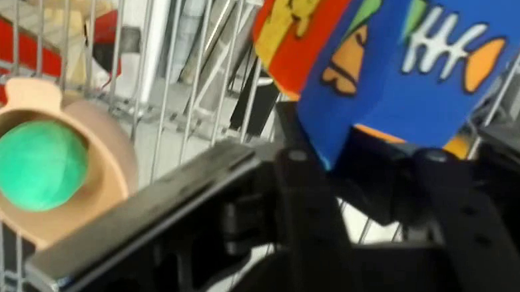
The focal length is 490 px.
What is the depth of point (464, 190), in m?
0.103
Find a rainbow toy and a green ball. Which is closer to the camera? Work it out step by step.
Rainbow toy: at (397, 19), depth: about 13.6 cm
Green ball: at (38, 153), depth: about 32.1 cm
Comparison: 13.6 < 32.1
Closer: rainbow toy
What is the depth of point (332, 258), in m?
0.081
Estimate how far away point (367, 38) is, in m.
0.140
